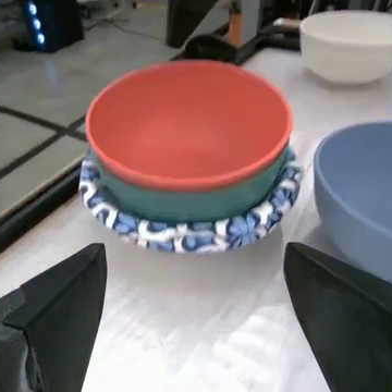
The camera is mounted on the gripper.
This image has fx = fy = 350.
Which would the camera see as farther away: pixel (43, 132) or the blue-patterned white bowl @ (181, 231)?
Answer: pixel (43, 132)
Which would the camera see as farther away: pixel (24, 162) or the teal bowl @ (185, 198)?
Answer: pixel (24, 162)
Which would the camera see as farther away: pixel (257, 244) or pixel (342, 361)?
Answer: pixel (257, 244)
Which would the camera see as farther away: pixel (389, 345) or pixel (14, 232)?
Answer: pixel (14, 232)
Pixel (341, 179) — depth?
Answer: 0.311 metres
